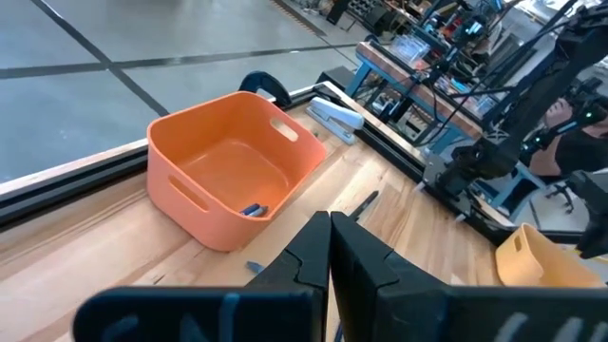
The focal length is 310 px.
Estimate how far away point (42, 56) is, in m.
1.656
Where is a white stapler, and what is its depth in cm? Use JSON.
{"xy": [338, 119], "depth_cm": 64.3}
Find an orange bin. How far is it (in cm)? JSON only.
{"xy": [226, 164], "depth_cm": 41.5}
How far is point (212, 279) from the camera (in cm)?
29.4
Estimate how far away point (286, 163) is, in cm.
45.0
